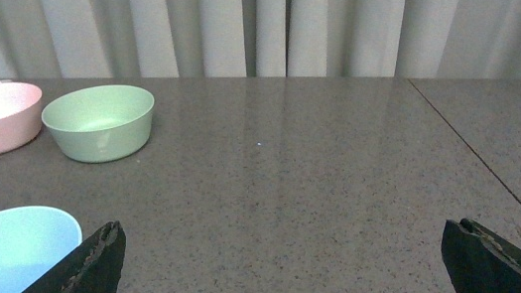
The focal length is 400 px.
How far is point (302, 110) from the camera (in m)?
0.529
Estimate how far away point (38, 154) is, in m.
0.435
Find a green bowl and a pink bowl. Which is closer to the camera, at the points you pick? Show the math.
Green bowl: at (82, 123), depth ≈ 47.8 cm
Pink bowl: at (5, 125), depth ≈ 41.7 cm
Comparison: 41.7 < 47.8
Closer: pink bowl
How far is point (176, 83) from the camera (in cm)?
61.6
